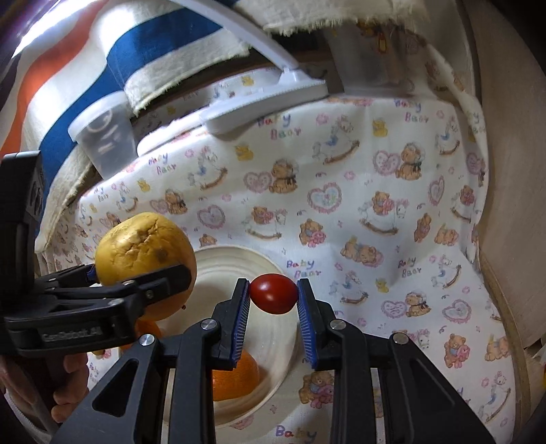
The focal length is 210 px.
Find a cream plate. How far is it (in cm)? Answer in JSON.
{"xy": [272, 335], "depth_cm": 16.3}
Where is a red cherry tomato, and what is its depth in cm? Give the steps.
Position in the image: (273, 293)
Endpoints: (273, 273), (273, 314)
Span in the image = 314 - 273 = 41 px
True span ≈ 2.3 cm
Depth = focal length × true span / span in the image = 210 × 2.3 / 41 = 11.8 cm
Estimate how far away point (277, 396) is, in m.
0.124
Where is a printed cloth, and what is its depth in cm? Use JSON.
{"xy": [362, 196], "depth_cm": 19.7}
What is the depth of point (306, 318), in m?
0.084
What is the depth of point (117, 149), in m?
0.212
